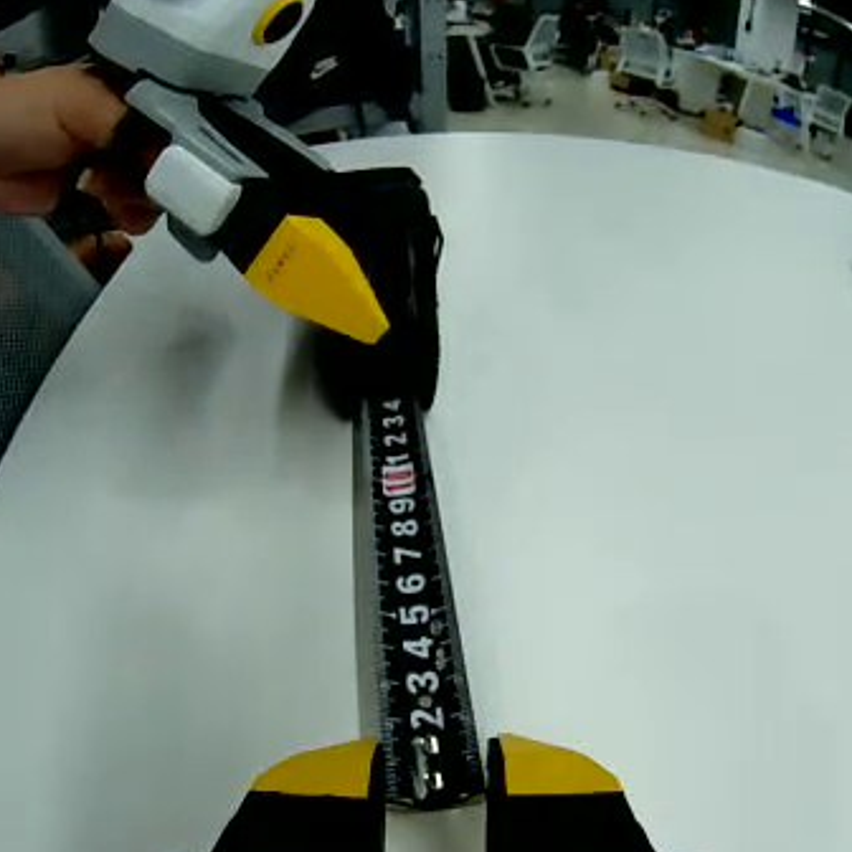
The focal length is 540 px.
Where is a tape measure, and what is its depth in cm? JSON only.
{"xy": [422, 690], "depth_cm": 11.9}
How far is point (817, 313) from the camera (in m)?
0.27
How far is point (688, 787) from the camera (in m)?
0.12
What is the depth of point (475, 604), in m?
0.16
